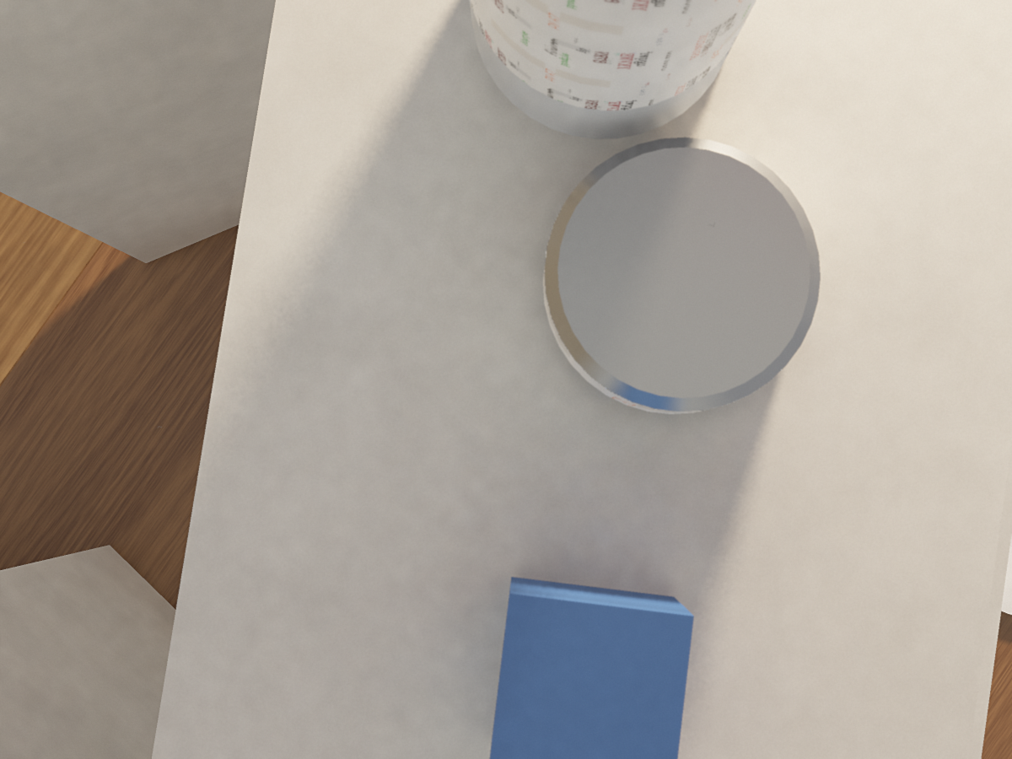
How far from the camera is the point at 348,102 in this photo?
46.9 centimetres

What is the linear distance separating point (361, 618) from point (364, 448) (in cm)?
5.6

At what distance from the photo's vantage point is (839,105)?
0.467 meters

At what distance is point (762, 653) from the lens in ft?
1.504

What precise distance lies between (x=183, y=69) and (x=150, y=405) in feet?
1.377

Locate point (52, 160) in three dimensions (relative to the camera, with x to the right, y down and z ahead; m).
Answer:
(-0.246, -0.119, 0.763)

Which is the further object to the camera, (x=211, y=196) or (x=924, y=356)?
(x=211, y=196)

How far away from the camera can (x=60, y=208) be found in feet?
2.798

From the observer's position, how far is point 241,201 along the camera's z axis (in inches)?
39.95

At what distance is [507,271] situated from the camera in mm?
465

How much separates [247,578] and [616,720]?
0.134m

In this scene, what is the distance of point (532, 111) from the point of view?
1.503 feet

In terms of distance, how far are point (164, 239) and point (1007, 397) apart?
0.710m

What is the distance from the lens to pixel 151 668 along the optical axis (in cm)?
91.3

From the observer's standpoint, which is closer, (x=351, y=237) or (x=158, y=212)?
(x=351, y=237)

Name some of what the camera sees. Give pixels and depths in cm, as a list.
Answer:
- can [680, 276]: 43.0 cm

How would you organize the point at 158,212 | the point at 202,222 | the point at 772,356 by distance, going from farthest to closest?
1. the point at 202,222
2. the point at 158,212
3. the point at 772,356

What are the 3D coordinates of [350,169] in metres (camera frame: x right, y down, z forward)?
(-0.052, -0.070, 0.468)
